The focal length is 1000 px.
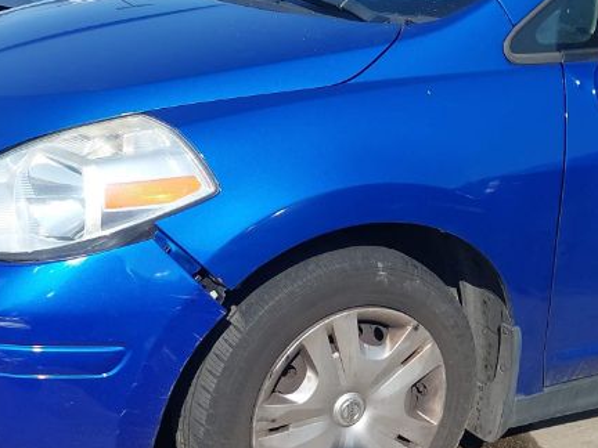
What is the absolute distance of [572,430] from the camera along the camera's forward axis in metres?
3.19

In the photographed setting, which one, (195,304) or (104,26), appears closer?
(195,304)

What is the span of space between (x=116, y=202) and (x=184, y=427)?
0.55 meters

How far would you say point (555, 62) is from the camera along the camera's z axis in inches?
97.3

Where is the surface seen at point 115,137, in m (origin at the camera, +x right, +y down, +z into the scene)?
(-0.41, -0.19, 2.19)

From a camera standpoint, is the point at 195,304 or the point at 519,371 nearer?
the point at 195,304

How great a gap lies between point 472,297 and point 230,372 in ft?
2.43

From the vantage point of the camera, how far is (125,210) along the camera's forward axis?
2115 mm

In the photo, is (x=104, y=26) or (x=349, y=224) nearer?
(x=349, y=224)

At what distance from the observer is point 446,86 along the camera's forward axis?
92.6 inches

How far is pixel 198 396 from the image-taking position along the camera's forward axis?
2236 mm

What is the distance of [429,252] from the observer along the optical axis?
254 centimetres

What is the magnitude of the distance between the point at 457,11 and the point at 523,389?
0.98 m

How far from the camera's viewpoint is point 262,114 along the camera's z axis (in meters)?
2.21

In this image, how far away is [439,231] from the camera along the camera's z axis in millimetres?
2364

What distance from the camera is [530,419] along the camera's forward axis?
271 centimetres

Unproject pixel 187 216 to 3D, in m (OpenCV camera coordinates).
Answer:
(-0.24, -0.02, 2.11)

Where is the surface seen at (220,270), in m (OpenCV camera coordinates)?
(-0.17, 0.10, 2.12)

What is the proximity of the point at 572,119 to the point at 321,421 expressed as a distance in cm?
94

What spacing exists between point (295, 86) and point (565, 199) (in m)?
0.72

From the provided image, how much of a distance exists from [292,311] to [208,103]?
19.8 inches
